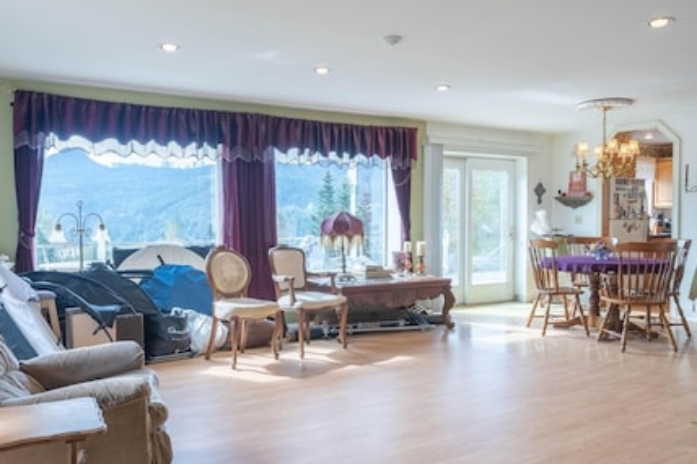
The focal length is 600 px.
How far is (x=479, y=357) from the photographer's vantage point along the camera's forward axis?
482 centimetres

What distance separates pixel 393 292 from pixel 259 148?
73.8 inches

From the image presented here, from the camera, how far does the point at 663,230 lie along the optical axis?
8688 mm

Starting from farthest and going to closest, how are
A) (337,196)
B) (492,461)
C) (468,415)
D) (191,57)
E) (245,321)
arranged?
(337,196)
(245,321)
(191,57)
(468,415)
(492,461)

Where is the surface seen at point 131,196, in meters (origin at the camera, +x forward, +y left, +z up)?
(5.38, 1.97, 0.32)

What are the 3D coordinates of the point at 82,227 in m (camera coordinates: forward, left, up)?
(5.11, 2.30, 0.04)

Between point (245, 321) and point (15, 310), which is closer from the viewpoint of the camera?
point (15, 310)

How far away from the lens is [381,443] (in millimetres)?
2984

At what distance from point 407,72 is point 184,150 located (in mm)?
2196

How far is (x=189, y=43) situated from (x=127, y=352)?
202cm

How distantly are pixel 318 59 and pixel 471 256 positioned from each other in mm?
4182

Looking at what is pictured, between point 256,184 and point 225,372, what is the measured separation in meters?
2.02

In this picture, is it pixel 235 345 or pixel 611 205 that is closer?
pixel 235 345

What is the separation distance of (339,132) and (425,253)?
1.72m

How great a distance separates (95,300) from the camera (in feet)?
14.9

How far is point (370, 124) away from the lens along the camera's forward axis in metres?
6.57

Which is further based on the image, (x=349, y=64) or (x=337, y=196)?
(x=337, y=196)

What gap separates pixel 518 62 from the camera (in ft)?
14.2

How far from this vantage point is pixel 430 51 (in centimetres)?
402

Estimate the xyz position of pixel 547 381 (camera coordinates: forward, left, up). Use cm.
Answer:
(410, -136, -102)

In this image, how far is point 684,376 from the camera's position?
425cm

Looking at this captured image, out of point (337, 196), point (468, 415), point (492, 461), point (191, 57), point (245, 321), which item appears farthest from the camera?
point (337, 196)

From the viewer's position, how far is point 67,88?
194 inches
